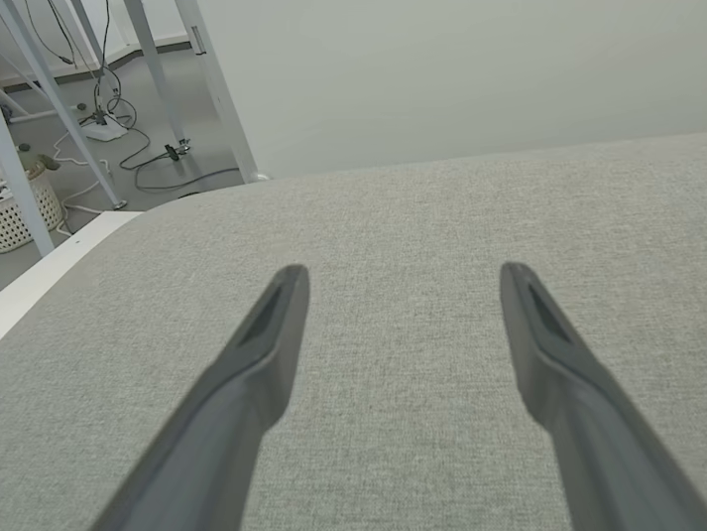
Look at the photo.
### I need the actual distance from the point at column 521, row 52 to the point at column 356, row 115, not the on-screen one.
about 221 millimetres

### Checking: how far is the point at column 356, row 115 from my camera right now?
about 643 millimetres

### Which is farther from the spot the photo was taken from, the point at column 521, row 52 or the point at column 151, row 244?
the point at column 521, row 52

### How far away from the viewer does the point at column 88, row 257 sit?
about 441 millimetres

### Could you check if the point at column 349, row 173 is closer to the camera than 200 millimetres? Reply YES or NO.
NO

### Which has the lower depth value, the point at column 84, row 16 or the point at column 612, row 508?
the point at column 612, row 508

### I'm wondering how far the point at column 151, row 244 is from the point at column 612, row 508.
about 396 millimetres

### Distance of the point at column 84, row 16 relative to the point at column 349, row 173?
about 2322 millimetres

